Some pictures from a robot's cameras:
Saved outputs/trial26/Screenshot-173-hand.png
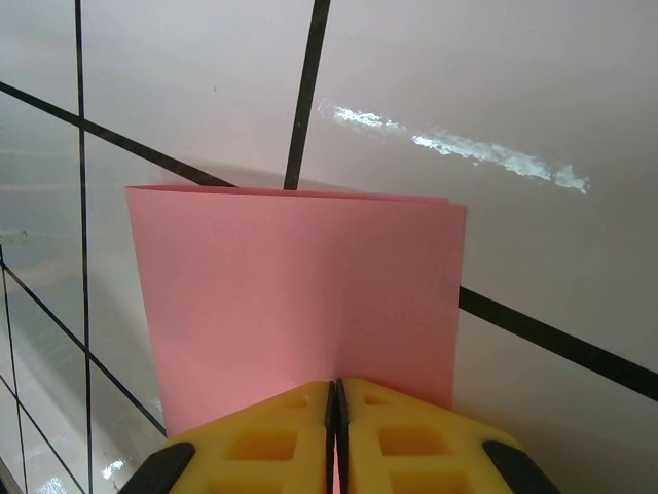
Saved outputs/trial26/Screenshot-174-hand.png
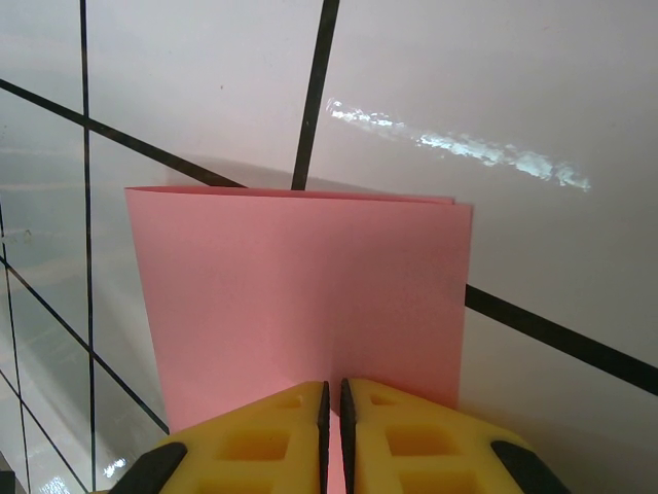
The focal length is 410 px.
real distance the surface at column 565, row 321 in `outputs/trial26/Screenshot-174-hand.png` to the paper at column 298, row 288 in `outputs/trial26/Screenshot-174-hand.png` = 5 centimeters.
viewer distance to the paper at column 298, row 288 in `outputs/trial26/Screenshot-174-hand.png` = 9 centimeters.
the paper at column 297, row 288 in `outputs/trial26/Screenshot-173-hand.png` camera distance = 9 centimeters.
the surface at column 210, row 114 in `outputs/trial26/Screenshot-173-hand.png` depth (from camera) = 10 centimeters.
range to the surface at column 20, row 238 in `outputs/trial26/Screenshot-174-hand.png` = 21 centimeters.
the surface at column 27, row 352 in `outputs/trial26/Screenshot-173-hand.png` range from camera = 23 centimeters.
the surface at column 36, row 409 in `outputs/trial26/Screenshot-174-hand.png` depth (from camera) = 25 centimeters.
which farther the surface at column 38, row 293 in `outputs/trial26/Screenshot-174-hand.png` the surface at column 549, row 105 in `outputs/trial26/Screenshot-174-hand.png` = The surface at column 38, row 293 in `outputs/trial26/Screenshot-174-hand.png`.
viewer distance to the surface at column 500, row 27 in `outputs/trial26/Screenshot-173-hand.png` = 6 centimeters.
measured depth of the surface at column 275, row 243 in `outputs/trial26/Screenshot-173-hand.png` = 9 centimeters.
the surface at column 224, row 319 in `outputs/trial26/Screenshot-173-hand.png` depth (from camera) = 11 centimeters.
